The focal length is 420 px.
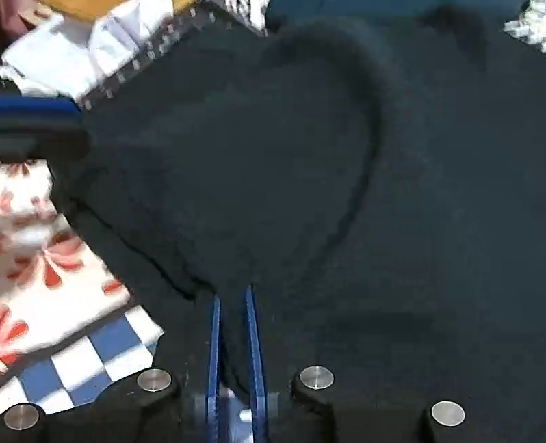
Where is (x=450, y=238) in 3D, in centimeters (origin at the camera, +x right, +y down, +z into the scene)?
(6.4, 0.7, 14.2)

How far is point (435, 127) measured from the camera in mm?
175

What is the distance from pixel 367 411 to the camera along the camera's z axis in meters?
0.074

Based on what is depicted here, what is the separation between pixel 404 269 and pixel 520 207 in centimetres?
6.2

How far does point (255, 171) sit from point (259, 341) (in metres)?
0.090

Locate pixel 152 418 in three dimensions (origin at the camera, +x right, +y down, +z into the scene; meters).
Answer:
(-0.022, 0.038, 0.072)

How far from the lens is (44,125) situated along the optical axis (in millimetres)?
139

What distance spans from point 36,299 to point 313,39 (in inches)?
7.65

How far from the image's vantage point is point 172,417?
2.86 inches

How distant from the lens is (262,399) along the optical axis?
80mm

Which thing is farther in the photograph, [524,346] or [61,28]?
[61,28]

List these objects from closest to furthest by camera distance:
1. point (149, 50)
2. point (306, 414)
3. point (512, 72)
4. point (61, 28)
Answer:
point (306, 414)
point (512, 72)
point (149, 50)
point (61, 28)

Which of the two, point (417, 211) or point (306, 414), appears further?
point (417, 211)

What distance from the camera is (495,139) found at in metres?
0.171

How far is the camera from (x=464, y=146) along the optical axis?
16.9cm

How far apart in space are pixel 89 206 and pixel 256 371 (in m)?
0.124

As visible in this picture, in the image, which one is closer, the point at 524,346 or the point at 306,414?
the point at 306,414

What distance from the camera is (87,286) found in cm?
14.6

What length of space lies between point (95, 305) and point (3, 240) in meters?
0.083

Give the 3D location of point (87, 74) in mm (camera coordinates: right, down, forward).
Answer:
(-274, -218, 558)

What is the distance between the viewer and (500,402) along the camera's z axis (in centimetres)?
10.9

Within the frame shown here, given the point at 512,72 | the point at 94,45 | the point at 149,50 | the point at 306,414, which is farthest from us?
the point at 94,45

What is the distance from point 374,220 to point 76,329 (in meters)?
0.110
